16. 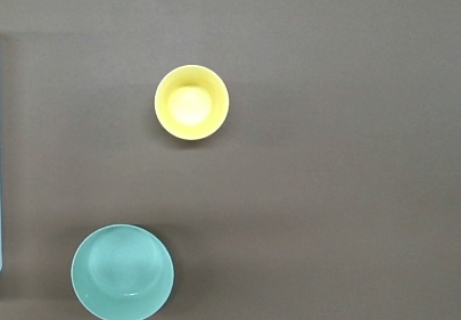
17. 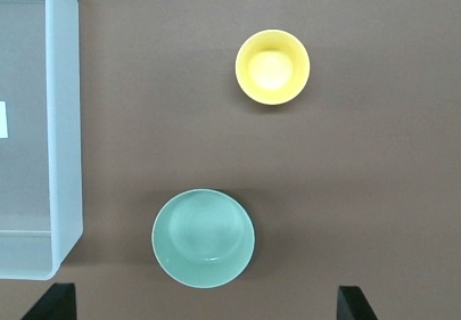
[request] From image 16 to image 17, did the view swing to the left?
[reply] Yes
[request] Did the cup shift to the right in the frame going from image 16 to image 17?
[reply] Yes
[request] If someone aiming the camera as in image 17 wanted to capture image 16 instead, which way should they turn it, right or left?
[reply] Right
